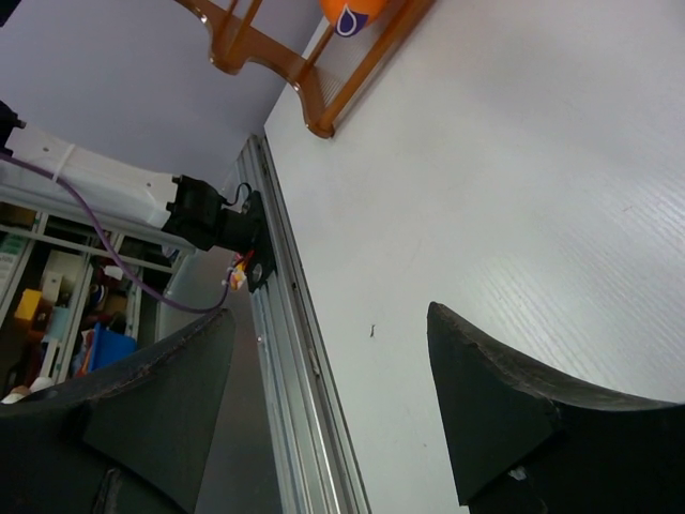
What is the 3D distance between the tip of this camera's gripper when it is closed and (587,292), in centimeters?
17.8

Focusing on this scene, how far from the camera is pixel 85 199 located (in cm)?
55.4

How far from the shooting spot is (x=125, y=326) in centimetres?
237.2

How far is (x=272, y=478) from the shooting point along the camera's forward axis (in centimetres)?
46.7

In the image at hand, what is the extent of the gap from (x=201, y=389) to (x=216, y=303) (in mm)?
687

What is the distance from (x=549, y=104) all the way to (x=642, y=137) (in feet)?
0.250

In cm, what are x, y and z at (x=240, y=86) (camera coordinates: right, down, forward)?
(-20.0, -33.3, 80.6)

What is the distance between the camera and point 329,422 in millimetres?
421

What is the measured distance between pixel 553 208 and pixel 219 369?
242 mm

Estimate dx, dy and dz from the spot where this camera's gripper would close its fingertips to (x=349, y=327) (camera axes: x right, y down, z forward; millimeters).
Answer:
(10, 49, 281)

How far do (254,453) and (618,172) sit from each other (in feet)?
1.570

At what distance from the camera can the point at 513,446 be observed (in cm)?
7.4

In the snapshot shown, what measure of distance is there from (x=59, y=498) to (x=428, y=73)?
45.5 cm

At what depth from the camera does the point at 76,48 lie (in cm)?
70.2

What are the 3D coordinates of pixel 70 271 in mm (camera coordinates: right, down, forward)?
(-1582, 66, 2414)

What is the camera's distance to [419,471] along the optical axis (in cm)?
31.1

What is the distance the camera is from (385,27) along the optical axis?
49.7 centimetres

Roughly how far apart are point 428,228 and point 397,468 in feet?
0.651

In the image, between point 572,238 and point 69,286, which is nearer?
point 572,238

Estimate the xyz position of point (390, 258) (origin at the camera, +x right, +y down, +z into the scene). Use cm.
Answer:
(4.3, -0.1, 40.6)

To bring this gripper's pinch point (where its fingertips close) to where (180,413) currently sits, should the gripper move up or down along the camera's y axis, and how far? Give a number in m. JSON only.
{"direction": "down", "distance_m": 0.017}

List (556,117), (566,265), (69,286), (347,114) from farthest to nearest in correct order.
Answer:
(69,286)
(347,114)
(556,117)
(566,265)

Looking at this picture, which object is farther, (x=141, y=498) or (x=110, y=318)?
(x=110, y=318)

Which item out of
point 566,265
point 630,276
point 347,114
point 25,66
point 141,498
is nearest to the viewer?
point 141,498

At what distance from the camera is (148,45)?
0.724m

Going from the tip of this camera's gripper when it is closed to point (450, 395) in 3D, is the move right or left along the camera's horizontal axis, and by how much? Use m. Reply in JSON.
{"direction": "right", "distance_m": 0.034}

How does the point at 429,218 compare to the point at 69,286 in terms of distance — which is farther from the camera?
the point at 69,286
